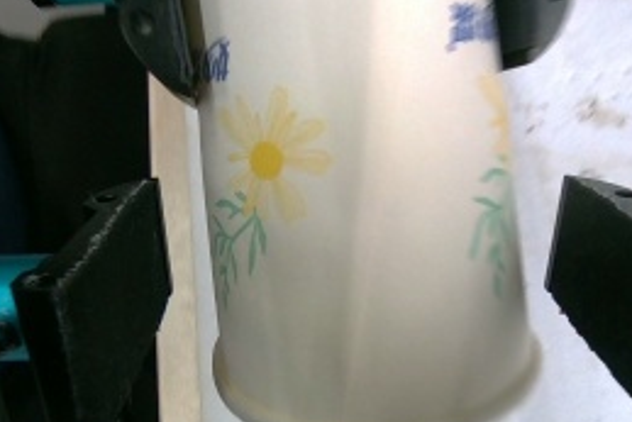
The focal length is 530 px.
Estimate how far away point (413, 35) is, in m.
0.096
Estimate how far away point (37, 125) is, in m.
0.331
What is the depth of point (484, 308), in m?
0.100
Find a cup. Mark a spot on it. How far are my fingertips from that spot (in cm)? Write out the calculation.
Where the fingertips would meet: at (358, 269), depth ~ 11.2 cm
Cup: at (377, 354), depth ~ 9.6 cm
Forward = object depth - fingertip depth = 9.6 - 11.2 = -1.6 cm
Right of the fingertips ~ 0.2 cm
Down from the fingertips ~ 1.5 cm
Distance = sqrt(forward**2 + right**2 + down**2) = sqrt((-1.6)**2 + 0.2**2 + 1.5**2) = 2.2 cm
